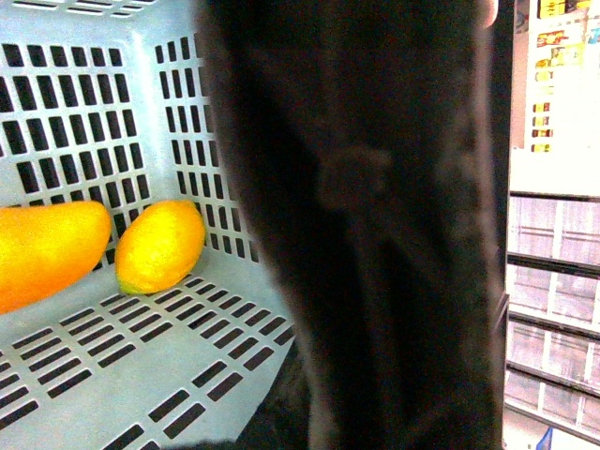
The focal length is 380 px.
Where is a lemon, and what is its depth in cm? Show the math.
Location: (158, 246)
Edges: (115, 258), (206, 235)
Span in pixels = √((206 − 115)² + (258 − 235)²) = 94 px
Physical span ≈ 7.1 cm
Distance = focal length × physical span ÷ span in pixels = 380 × 7.1 ÷ 94 = 28.7 cm
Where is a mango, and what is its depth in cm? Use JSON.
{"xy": [42, 251], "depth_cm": 22.9}
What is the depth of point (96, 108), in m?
0.279
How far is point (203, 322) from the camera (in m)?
0.274
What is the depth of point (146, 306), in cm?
29.4
